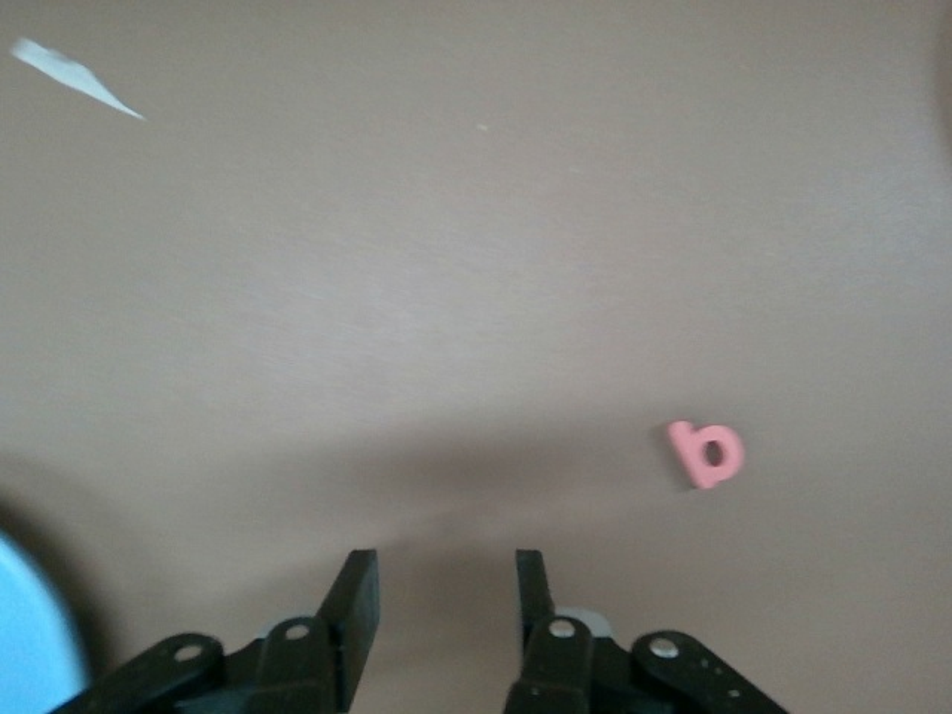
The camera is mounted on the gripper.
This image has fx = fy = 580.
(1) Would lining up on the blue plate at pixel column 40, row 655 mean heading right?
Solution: No.
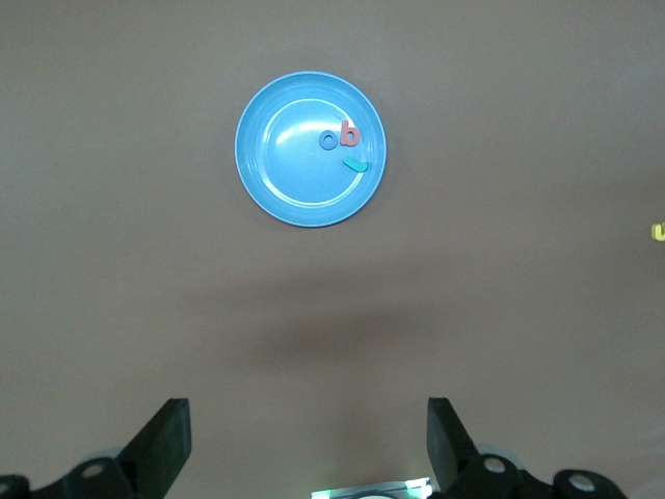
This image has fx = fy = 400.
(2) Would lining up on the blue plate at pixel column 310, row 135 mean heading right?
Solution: No.
